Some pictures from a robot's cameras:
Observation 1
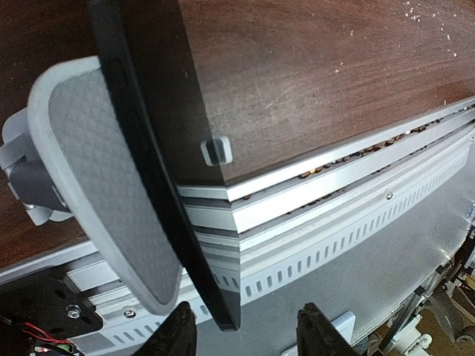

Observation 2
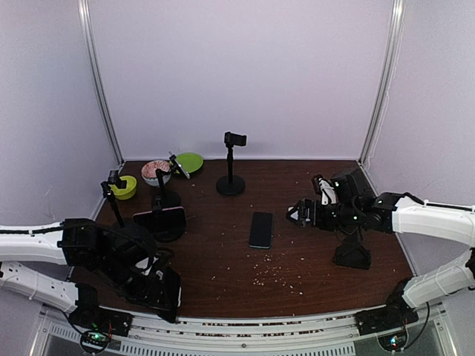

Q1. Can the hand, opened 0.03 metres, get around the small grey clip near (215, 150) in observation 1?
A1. yes

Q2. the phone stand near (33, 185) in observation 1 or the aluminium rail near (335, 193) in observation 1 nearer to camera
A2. the phone stand

